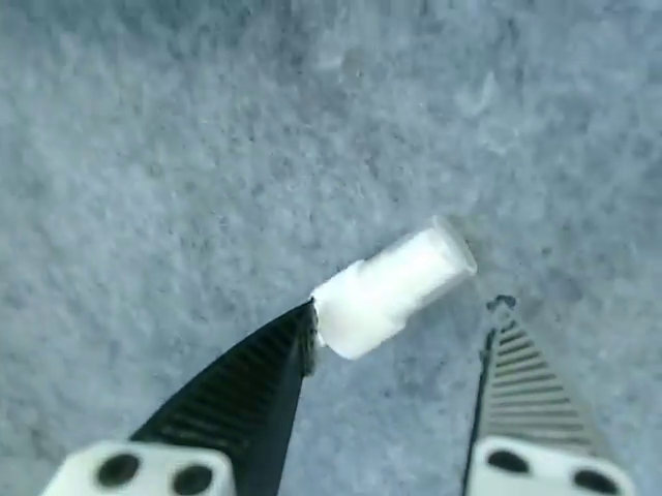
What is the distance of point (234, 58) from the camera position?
11.5 cm

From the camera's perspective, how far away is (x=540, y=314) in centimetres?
12.7

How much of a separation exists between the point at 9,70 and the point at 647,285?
17.8 centimetres

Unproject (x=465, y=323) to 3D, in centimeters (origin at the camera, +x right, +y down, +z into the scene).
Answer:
(3.8, 2.2, 13.2)

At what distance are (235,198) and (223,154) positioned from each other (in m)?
0.013

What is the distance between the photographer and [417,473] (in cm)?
15.9

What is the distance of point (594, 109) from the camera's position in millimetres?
104

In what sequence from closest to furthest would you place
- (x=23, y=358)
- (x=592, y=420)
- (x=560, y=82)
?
1. (x=592, y=420)
2. (x=560, y=82)
3. (x=23, y=358)

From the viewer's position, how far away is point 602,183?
0.362 feet

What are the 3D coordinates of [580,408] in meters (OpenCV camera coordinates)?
(0.046, 0.030, 0.086)

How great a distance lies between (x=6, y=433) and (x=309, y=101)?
191 mm

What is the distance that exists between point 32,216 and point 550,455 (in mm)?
153

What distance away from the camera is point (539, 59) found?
103 mm

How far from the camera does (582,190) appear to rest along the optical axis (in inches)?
4.41

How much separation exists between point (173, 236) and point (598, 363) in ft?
0.414

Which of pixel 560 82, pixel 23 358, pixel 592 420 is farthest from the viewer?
pixel 23 358

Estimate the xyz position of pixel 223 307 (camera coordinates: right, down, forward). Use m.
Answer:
(-0.033, 0.019, 0.146)

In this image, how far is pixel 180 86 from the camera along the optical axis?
0.395 feet

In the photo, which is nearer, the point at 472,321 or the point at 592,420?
the point at 592,420

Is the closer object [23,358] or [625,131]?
[625,131]

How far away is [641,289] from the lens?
4.67 inches

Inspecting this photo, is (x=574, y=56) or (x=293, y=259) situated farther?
(x=293, y=259)
